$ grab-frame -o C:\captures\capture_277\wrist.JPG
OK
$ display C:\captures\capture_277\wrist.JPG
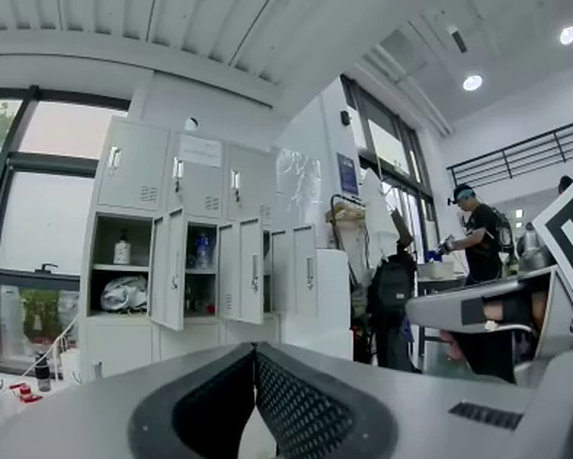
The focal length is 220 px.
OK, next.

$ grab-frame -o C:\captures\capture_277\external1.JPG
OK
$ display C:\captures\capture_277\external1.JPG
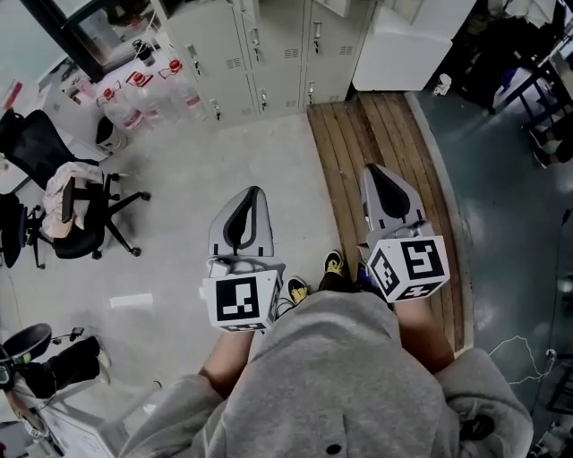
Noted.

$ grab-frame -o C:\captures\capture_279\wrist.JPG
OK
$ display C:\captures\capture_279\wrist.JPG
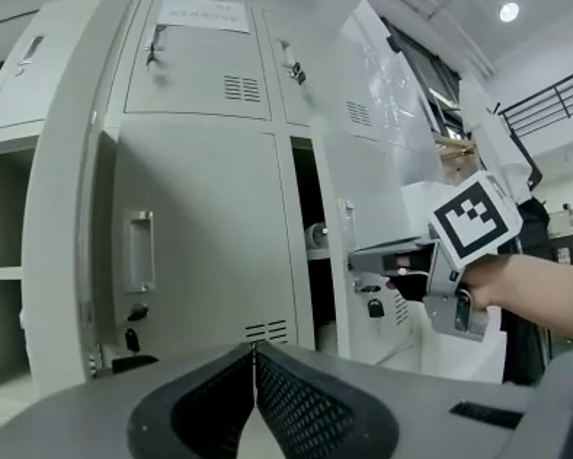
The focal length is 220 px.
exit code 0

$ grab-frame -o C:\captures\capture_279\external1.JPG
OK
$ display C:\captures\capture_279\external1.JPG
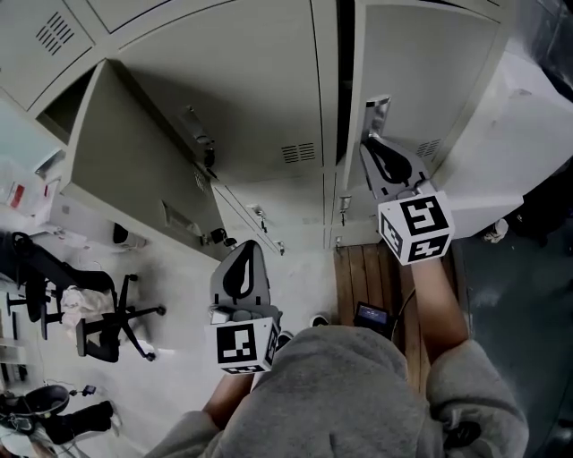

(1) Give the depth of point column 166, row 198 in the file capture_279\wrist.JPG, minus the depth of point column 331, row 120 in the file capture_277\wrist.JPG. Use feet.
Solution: -7.7 feet
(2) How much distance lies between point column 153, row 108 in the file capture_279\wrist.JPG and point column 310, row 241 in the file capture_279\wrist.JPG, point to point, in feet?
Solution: 1.3 feet
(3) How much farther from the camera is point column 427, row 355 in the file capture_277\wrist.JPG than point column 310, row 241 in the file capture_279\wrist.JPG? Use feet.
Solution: 4.6 feet
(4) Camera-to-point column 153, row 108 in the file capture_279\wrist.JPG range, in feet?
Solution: 1.0 feet
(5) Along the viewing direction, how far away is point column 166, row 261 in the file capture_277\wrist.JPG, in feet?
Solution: 2.3 feet
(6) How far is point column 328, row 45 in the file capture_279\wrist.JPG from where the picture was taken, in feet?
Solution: 1.8 feet
